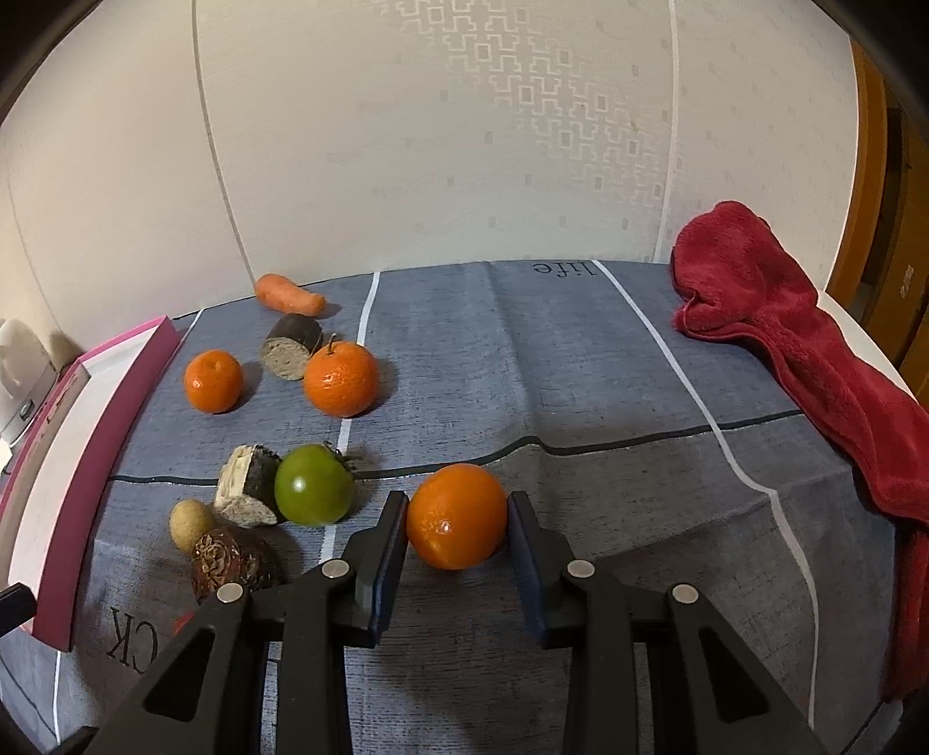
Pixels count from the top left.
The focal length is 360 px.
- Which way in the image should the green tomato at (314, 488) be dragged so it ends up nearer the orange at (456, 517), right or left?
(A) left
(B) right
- B
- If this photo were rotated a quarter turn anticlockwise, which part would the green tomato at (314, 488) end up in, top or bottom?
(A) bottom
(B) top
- A
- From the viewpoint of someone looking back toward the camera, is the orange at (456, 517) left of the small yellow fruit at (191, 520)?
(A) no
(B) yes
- B
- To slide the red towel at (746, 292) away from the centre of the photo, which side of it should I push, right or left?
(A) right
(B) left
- B
